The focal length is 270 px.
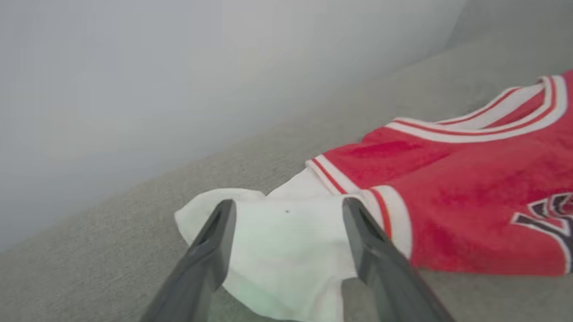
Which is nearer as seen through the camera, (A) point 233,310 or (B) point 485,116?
(A) point 233,310

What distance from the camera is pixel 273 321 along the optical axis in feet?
0.541

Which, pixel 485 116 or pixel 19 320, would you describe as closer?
pixel 19 320

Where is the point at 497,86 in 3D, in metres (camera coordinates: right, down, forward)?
(0.254, -0.090, 0.315)

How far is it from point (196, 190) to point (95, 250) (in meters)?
0.083

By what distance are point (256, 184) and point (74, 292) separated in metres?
0.148

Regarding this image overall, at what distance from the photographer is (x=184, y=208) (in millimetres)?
209

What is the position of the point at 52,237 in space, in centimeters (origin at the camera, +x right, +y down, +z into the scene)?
(-18.3, 6.0, 20.6)

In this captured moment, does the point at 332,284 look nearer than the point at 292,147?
Yes

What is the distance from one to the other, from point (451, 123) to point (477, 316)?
17.7 cm

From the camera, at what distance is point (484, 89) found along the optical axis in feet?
1.012

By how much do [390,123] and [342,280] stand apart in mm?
162

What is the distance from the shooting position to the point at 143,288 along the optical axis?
0.180 m

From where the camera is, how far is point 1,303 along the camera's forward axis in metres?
0.176

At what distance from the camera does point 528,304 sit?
16.5 cm

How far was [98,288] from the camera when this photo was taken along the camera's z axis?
0.594 ft

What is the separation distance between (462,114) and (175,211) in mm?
295

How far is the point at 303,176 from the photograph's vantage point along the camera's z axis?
9.14 inches

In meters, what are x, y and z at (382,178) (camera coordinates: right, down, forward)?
(0.080, 0.015, 0.224)

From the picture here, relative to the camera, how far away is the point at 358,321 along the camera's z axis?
0.536ft

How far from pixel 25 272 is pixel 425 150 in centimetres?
33.0
